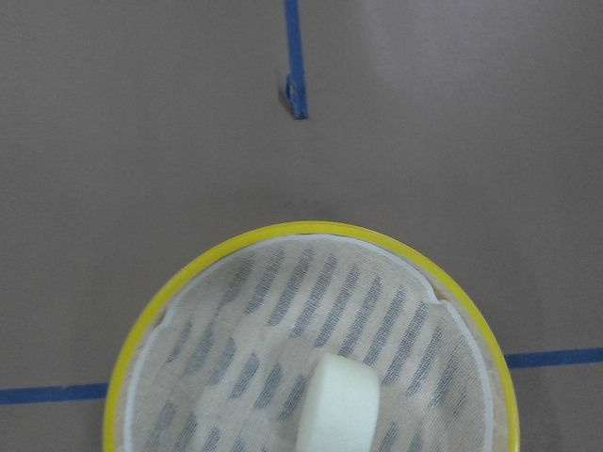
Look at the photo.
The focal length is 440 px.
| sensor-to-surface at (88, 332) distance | 28.6 centimetres |
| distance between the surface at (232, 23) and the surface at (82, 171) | 14.7 centimetres |
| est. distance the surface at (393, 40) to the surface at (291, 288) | 19.3 centimetres |
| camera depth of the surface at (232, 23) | 31.0 centimetres |
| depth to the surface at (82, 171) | 29.6 centimetres |
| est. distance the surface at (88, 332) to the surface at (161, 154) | 12.7 centimetres |
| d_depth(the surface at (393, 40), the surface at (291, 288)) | 4.5 centimetres |
